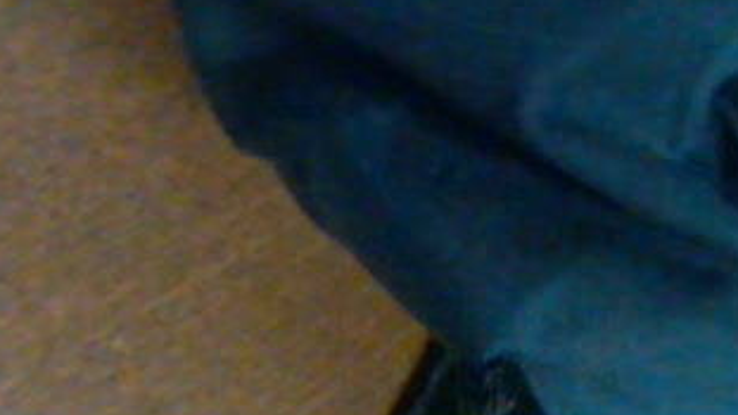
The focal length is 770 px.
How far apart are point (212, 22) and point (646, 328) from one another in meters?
0.121

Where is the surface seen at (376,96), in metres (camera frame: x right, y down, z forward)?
(0.002, -0.025, 0.170)

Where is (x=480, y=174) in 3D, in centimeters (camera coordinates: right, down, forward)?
(2.6, -0.8, 17.4)

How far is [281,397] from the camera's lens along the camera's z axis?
0.171 metres

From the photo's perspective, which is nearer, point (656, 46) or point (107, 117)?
point (107, 117)

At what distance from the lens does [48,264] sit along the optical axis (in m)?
0.155

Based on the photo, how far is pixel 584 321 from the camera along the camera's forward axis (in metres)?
0.177

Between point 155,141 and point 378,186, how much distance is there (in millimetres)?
46

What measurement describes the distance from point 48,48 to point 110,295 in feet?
0.158

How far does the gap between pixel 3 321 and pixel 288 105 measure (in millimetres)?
66

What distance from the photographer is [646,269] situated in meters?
0.180

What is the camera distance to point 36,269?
0.154m

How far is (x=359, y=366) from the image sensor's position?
0.579ft

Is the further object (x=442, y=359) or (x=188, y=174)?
(x=442, y=359)

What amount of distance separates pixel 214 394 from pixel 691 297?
11.2 centimetres

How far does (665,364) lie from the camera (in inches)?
7.19

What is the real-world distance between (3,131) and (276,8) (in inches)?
2.19

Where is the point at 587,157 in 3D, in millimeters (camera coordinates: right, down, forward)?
(51, -12, 175)

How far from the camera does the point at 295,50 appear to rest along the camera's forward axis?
16.7 centimetres

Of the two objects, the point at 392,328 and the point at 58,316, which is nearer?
the point at 58,316

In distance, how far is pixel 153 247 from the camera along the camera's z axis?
161mm
